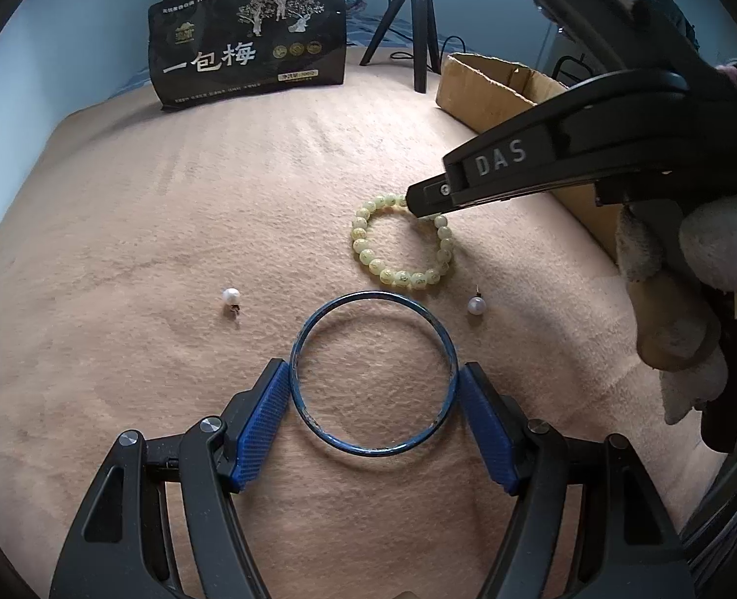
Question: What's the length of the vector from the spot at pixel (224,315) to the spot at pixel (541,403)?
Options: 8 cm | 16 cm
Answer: 16 cm

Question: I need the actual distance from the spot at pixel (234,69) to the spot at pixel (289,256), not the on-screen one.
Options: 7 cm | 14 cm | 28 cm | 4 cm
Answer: 28 cm

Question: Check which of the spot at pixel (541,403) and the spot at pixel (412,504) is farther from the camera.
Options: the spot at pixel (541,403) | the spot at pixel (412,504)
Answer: the spot at pixel (541,403)

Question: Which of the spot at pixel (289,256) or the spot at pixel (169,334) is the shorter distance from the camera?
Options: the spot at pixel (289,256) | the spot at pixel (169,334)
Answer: the spot at pixel (169,334)

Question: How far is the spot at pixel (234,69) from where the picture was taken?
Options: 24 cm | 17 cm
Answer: 24 cm

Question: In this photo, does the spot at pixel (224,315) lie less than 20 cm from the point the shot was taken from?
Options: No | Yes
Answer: Yes

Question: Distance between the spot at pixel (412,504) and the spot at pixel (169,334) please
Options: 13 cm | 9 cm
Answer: 13 cm

